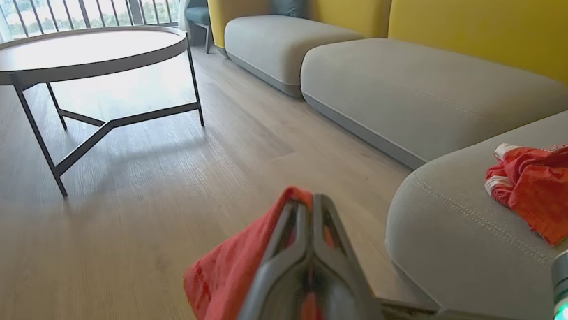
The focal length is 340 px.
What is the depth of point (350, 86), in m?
1.486
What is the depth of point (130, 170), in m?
1.372
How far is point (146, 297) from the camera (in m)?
0.859
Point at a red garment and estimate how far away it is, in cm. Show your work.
Pixel: (538, 183)
Endpoints: (543, 149), (543, 237)
Size in pixels = 237 − 149 = 88 px
Real size ≈ 13.5 cm
Depth = focal length × real size / size in pixels = 340 × 13.5 / 88 = 52.2 cm
